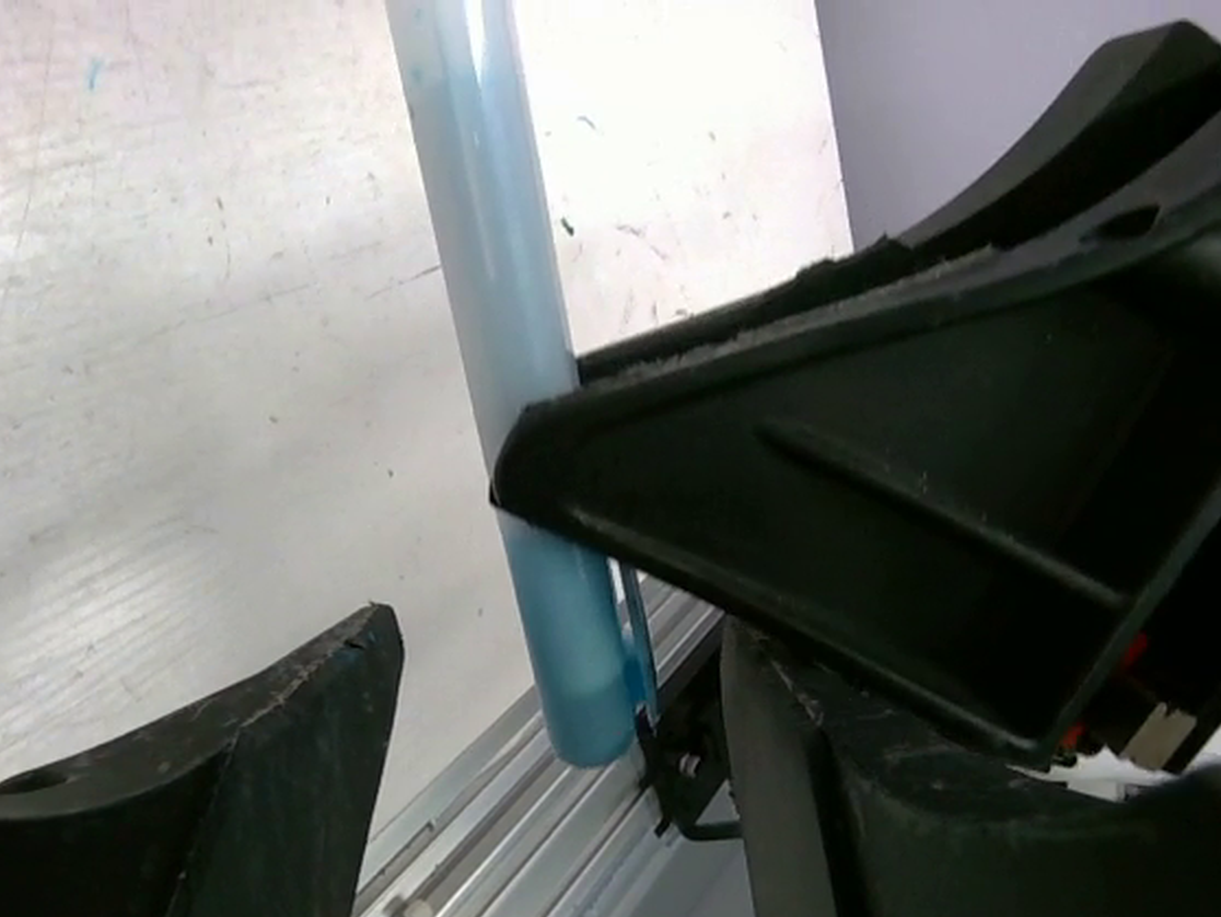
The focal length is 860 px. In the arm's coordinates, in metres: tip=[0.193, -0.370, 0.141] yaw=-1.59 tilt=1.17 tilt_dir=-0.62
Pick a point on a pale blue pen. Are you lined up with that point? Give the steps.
Pale blue pen: at (456, 44)
Spot straight below the gripper: (556, 630)
Offset right in the image ≈ -0.042 m
Offset up in the image ≈ 0.076 m
Image right, in the arm's axes = (cos(yaw), sin(yaw)) = (cos(-1.59), sin(-1.59)) = (-0.019, -1.000)
Image up, in the arm's axes = (-sin(yaw), cos(yaw)) = (1.000, -0.019)
Move = offset right × image right + offset up × image up = -0.042 × (-0.019, -1.000) + 0.076 × (1.000, -0.019) = (0.077, 0.041) m
Target = tip + move = (0.193, -0.370) + (0.077, 0.041) = (0.270, -0.329) m
Length of the move = √(0.077² + 0.041²) = 0.087 m
Lined up (within 0.02 m)? 0.087 ≥ 0.02, so no
